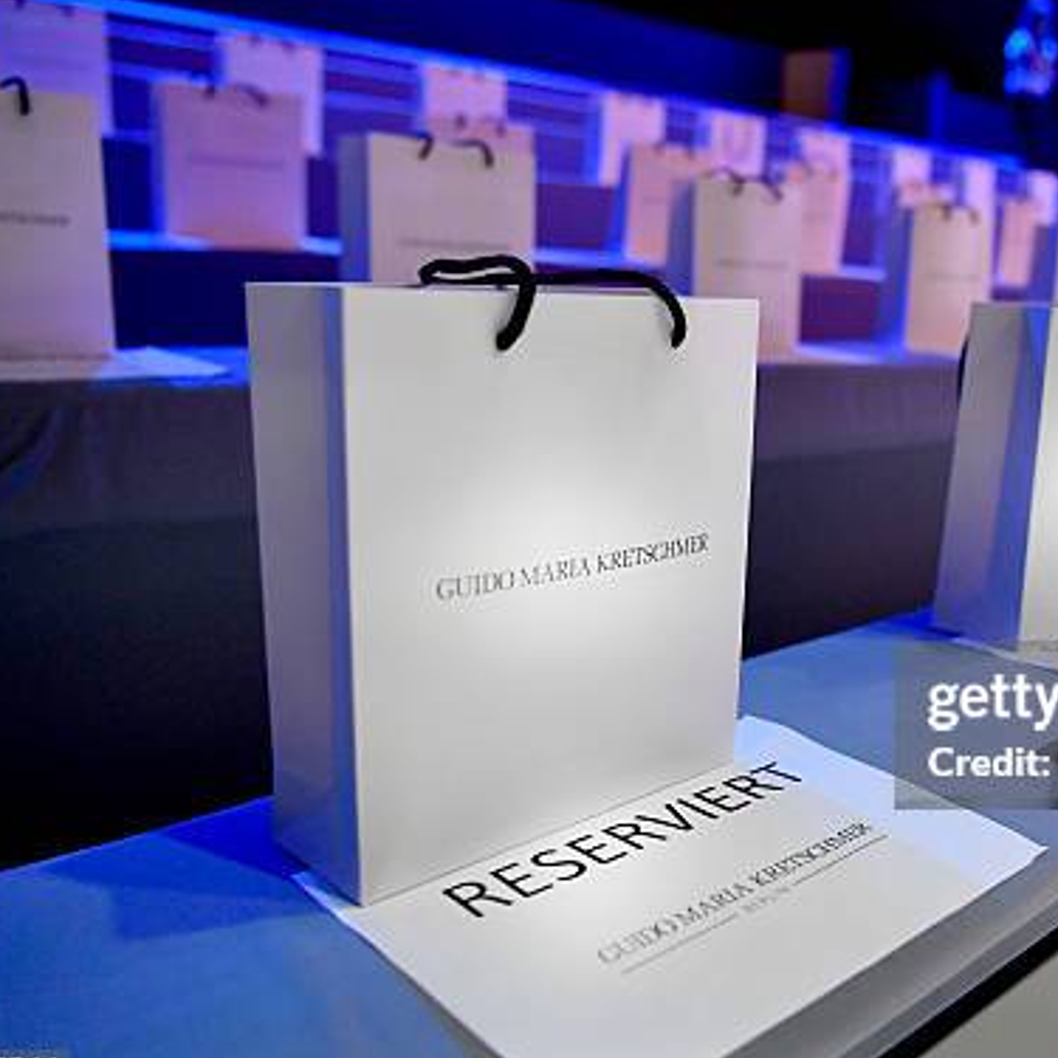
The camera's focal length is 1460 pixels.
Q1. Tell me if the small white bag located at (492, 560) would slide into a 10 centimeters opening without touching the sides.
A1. No

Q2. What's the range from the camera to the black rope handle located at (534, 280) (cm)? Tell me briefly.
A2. The camera sees the black rope handle located at (534, 280) at a depth of 66 centimeters.

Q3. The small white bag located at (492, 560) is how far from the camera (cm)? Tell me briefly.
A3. The camera sees the small white bag located at (492, 560) at a depth of 67 centimeters.

